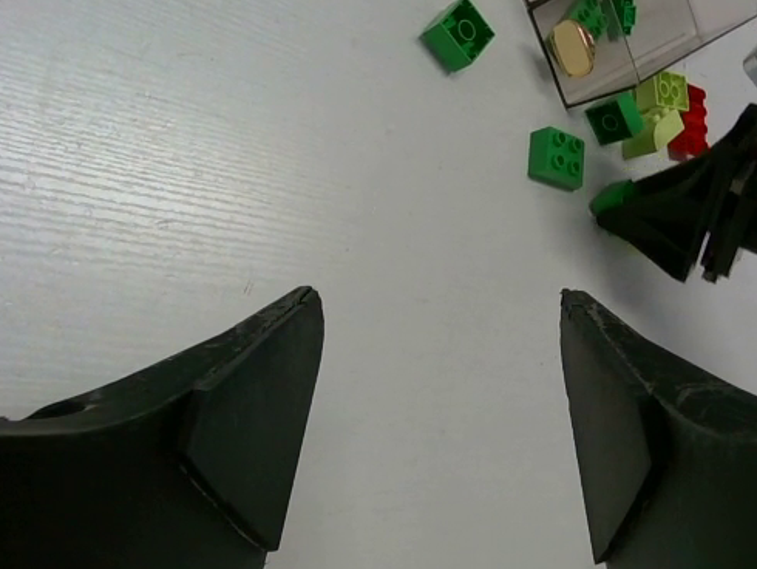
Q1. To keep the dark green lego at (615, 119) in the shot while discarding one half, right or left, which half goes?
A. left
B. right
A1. A

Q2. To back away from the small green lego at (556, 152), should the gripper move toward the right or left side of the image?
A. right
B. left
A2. B

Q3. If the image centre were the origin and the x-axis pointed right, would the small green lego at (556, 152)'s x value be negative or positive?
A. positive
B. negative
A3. A

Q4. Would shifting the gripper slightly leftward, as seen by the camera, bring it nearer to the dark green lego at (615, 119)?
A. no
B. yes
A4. A

